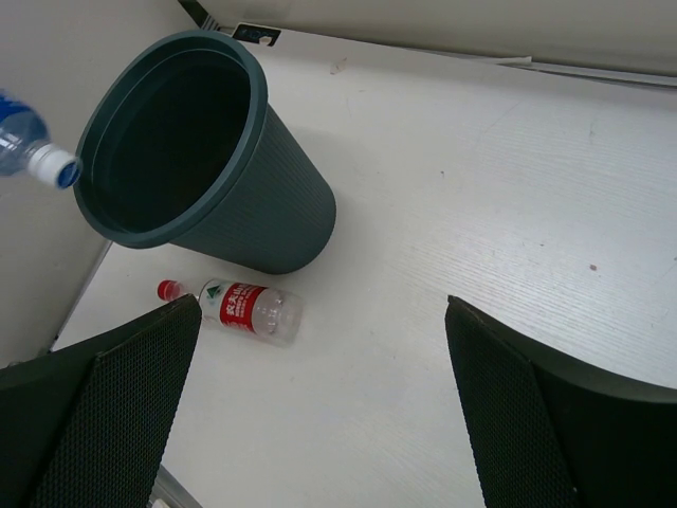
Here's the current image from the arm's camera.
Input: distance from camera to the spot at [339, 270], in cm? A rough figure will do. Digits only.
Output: 56
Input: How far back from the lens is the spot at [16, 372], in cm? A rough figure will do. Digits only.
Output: 8
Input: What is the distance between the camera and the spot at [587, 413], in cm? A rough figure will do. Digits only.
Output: 6
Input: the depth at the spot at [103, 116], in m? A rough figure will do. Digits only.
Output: 0.45
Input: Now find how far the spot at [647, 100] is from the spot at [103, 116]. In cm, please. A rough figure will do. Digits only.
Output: 61
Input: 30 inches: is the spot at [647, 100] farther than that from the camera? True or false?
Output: false
